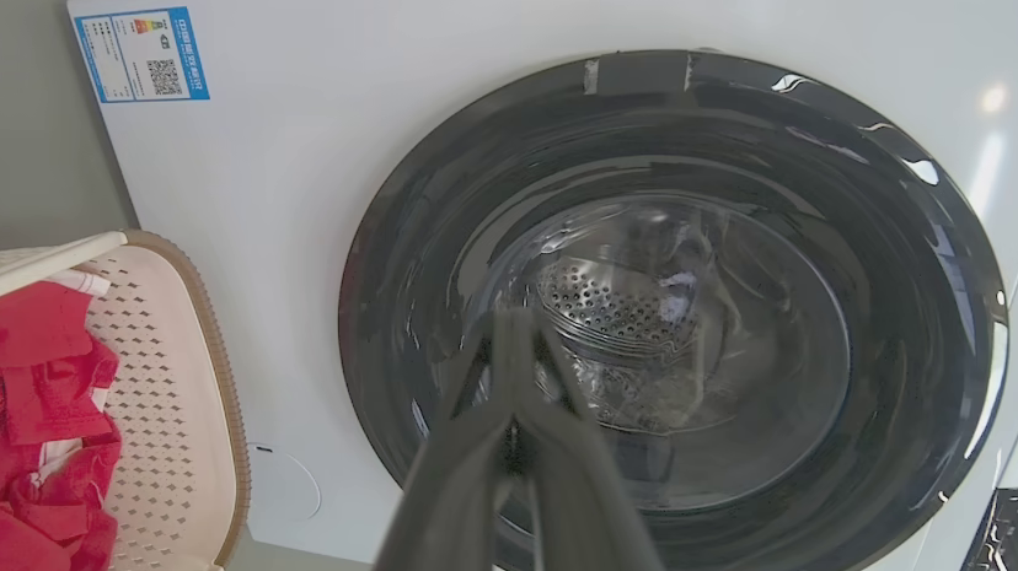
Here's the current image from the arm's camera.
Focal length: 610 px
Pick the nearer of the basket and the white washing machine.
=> the white washing machine
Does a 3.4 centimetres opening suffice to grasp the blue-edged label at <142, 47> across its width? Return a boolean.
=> false
